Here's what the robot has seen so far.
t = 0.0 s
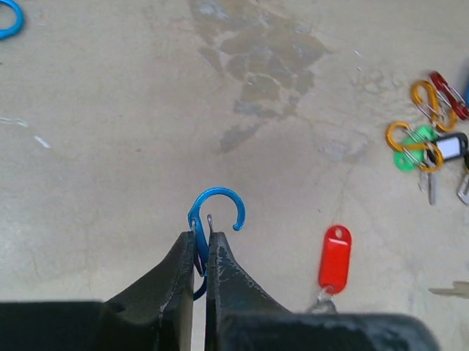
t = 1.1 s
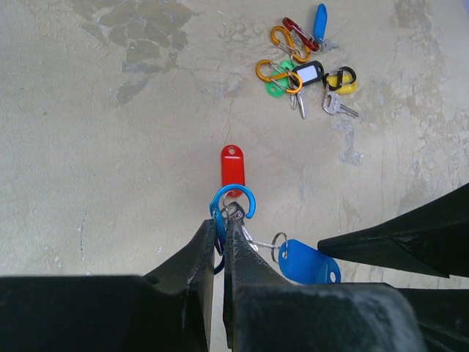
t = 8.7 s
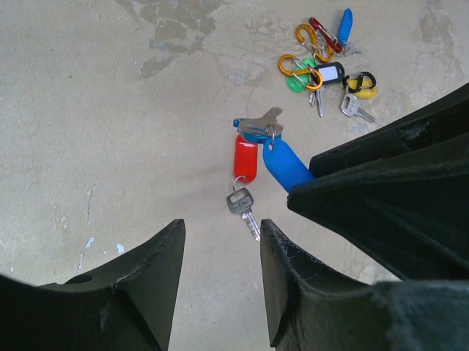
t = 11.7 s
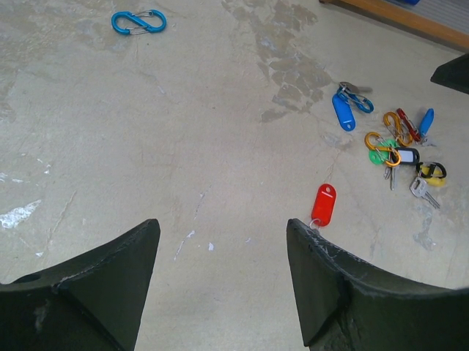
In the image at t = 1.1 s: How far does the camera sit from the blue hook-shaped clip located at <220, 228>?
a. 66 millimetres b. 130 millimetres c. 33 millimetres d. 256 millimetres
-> b. 130 millimetres
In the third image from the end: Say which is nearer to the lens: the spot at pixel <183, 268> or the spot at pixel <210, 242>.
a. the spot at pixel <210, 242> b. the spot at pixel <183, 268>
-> b. the spot at pixel <183, 268>
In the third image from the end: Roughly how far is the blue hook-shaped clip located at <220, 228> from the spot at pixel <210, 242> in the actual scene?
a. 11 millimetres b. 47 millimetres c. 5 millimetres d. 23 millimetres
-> d. 23 millimetres
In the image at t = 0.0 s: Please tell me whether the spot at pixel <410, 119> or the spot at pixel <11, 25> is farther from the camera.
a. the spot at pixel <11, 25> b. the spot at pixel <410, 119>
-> b. the spot at pixel <410, 119>
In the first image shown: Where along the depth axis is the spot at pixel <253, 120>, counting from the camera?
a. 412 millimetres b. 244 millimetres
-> b. 244 millimetres
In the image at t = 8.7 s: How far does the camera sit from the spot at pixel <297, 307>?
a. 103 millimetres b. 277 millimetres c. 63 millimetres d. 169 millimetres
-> c. 63 millimetres
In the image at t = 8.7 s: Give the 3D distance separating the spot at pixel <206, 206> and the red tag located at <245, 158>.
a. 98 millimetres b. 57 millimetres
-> b. 57 millimetres
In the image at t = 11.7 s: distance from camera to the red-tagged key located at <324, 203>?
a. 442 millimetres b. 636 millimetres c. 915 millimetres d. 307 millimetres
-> d. 307 millimetres
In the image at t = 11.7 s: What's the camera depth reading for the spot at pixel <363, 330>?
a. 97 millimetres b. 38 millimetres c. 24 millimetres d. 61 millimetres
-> d. 61 millimetres
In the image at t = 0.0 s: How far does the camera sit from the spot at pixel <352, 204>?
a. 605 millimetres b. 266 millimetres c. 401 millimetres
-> b. 266 millimetres
